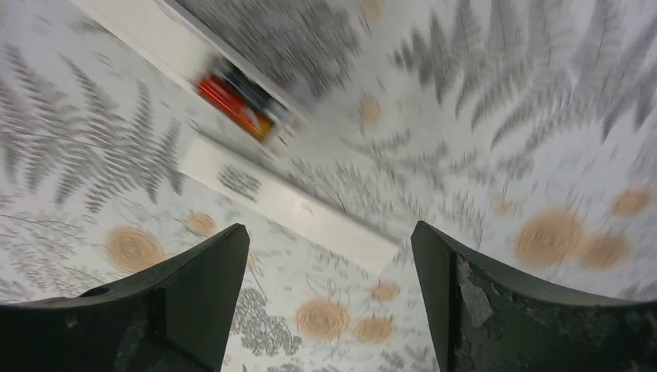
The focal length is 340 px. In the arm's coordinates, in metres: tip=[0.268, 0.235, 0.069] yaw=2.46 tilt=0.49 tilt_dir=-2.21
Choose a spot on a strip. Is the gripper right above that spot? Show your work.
Strip: at (287, 205)
Spot straight below the gripper: (333, 177)
Gap right in the image ≈ -0.030 m
Gap up in the image ≈ -0.020 m
Image right, in the arm's axes = (cos(yaw), sin(yaw)) = (cos(2.46), sin(2.46)) = (-0.777, 0.630)
Image up, in the arm's axes = (-sin(yaw), cos(yaw)) = (-0.630, -0.777)
Move = gap right × image right + gap up × image up = -0.030 × (-0.777, 0.630) + (-0.020) × (-0.630, -0.777) = (0.036, -0.003) m
New position = tip + move = (0.268, 0.235) + (0.036, -0.003) = (0.304, 0.232) m
Distance to move = √(0.036² + (-0.003)²) = 0.036 m
Lined up (within 0.02 m)? 0.036 ≥ 0.02, so no
